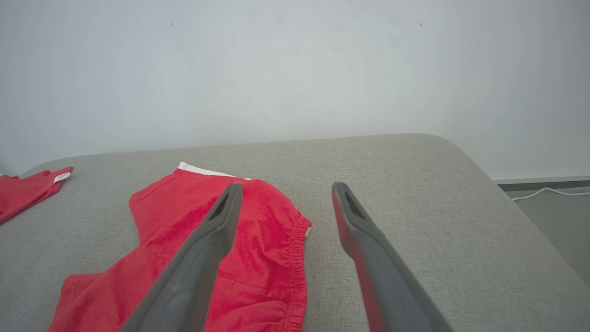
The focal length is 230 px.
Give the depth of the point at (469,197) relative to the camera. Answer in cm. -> 34.6 cm
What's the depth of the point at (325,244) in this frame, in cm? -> 29.0 cm
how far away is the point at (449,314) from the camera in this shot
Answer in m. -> 0.225 m
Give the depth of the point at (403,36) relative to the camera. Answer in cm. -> 50.3 cm
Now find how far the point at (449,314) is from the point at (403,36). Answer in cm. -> 53.2 cm
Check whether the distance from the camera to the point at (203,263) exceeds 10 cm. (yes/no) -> No
